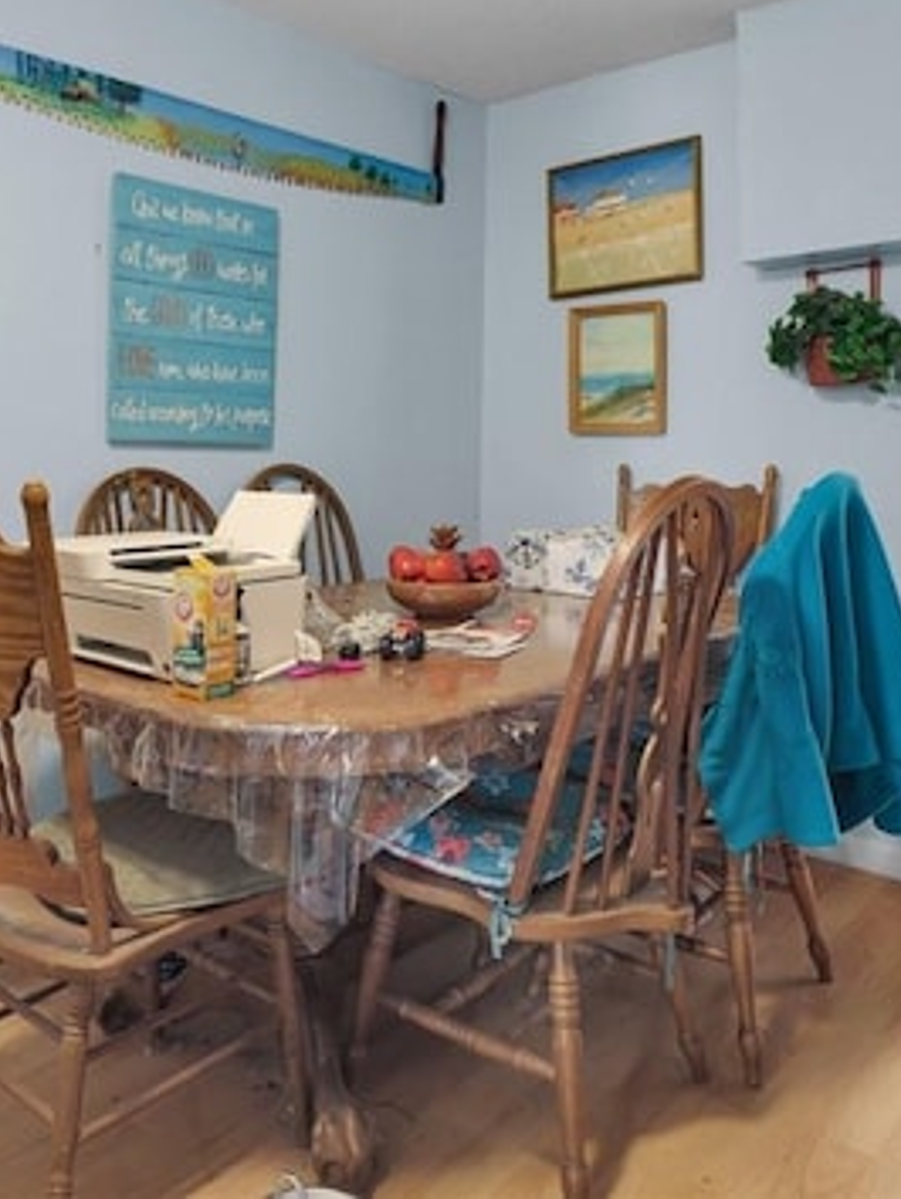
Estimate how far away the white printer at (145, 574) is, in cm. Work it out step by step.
Edges: (60, 586), (306, 586)
Physical span: about 36.7 cm
Apparent span = 306 - 60 = 246 px
Focal length: about 1140 px
Depth = focal length * physical span / apparent span = 1140 * 36.7 / 246 = 170.1 cm
